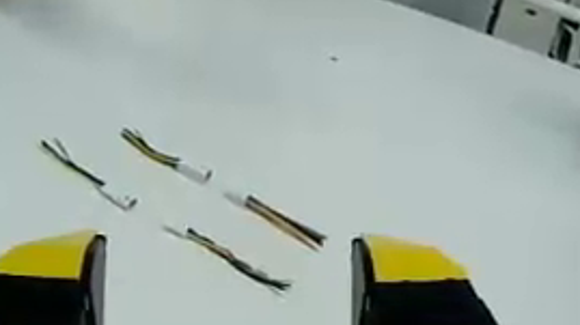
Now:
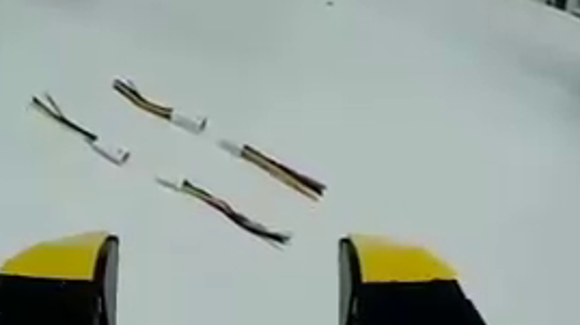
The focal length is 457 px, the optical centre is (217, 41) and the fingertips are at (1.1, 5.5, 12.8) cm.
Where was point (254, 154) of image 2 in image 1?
[258, 205]
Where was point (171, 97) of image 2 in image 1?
[175, 148]
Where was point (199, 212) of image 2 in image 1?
[203, 258]
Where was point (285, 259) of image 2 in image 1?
[286, 306]
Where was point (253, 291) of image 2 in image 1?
out of view
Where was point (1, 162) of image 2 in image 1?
[8, 202]
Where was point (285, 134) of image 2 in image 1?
[288, 185]
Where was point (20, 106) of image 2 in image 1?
[28, 149]
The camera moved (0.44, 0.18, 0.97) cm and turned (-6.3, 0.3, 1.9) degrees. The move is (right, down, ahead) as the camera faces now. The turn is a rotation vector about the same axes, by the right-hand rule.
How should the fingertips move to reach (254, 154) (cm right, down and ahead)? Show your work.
Same point in image 1: (258, 205)
Lens distortion: small
Without the rotation = (258, 205) rotated by (6.3, -0.3, -1.9) degrees = (259, 149)
Disparity in x = 259 - 254 = 5 px, too small to triangulate
Estimated depth ≈ 32.5 cm
Right of the camera ≈ 2.7 cm
Down from the camera ≈ 8.3 cm
From the fingertips = (right, down, depth) - fingertips = (2.7, 8.3, 32.5) - (1.1, 5.5, 12.8) = (1.6, 2.8, 19.7) cm
Is that point where the fingertips would close? no
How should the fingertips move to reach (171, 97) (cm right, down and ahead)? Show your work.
Same point in image 1: (175, 148)
Lens distortion: small
Without the rotation = (175, 148) rotated by (6.3, -0.3, -1.9) degrees = (176, 98)
Disparity in x = 176 - 171 = 5 px, too small to triangulate
Estimated depth ≈ 37.9 cm
Right of the camera = (x - centre x) × depth / focal length = (171 - 217) × 37.9 / 457 = -3.8 cm
Down from the camera = (y - centre y) × depth / focal length = (97 - 41) × 37.9 / 457 = 4.6 cm
From the fingertips = (right, down, depth) - fingertips = (-3.8, 4.6, 37.9) - (1.1, 5.5, 12.8) = (-4.9, -0.9, 25.1) cm
Is that point where the fingertips would close? no
